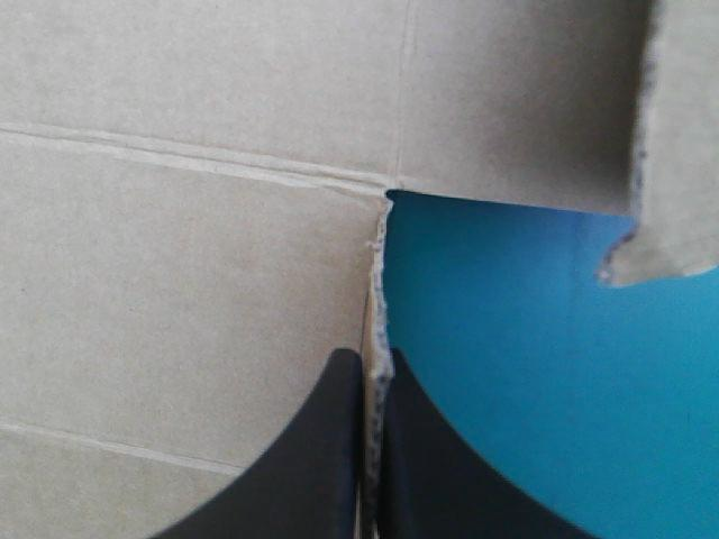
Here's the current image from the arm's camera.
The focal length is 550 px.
| lens-to-spot at pixel 445,47 distance | 15.0 centimeters |
| distant one of the spot at pixel 236,162, the spot at pixel 333,489 | the spot at pixel 236,162 |
| the spot at pixel 584,442 z-depth | 18.0 centimeters |
| the spot at pixel 79,45 distance from lens | 16.1 centimeters |
| camera-to-spot at pixel 261,252 distance | 17.2 centimeters |
| the spot at pixel 297,276 depth value | 17.3 centimeters |
